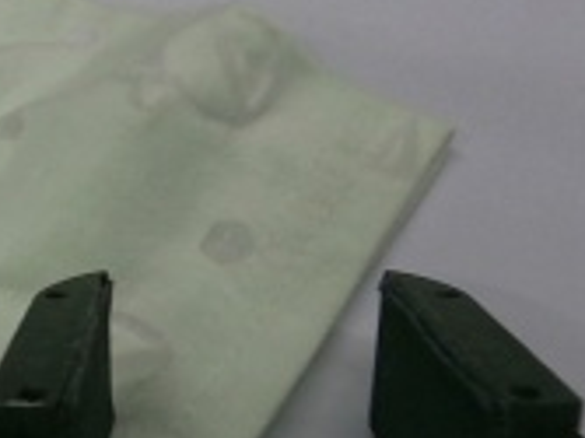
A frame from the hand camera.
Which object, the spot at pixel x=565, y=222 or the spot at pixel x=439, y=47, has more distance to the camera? spot at pixel x=439, y=47
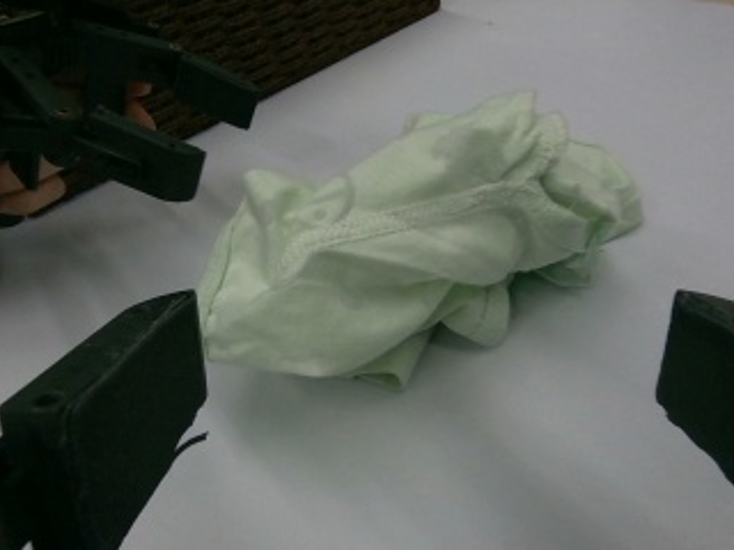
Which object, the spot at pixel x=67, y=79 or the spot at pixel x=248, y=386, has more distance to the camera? spot at pixel x=67, y=79
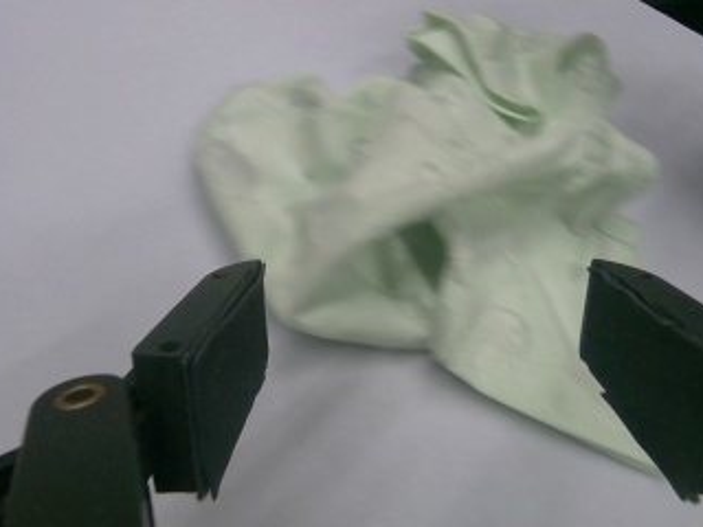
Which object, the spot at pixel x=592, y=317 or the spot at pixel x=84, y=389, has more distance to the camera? spot at pixel x=592, y=317
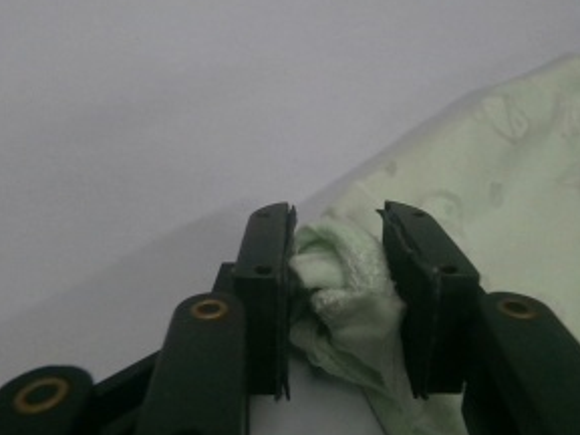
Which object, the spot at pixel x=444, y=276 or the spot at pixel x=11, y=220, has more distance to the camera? spot at pixel x=11, y=220
